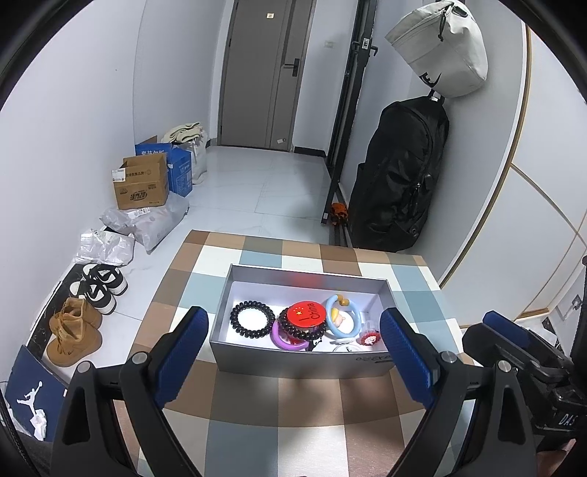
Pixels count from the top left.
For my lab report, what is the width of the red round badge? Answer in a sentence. A gripper closing on the red round badge needs an opening of about 4.2 cm.
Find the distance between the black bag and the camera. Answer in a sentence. In this image, the depth of the black bag is roughly 46.2 cm.
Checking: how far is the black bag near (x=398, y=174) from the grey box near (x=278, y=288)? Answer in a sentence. The black bag near (x=398, y=174) and the grey box near (x=278, y=288) are 39.7 cm apart.
